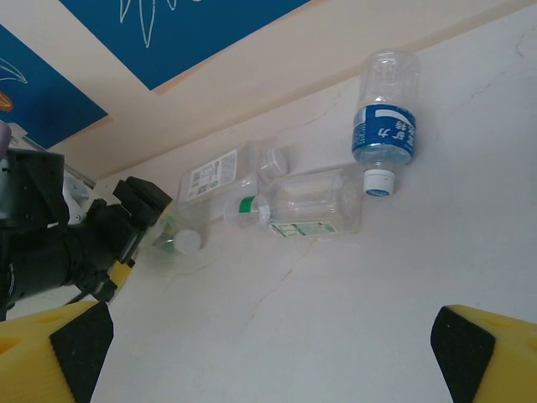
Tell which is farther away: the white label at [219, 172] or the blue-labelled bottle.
the white label
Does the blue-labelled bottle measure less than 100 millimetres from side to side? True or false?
true
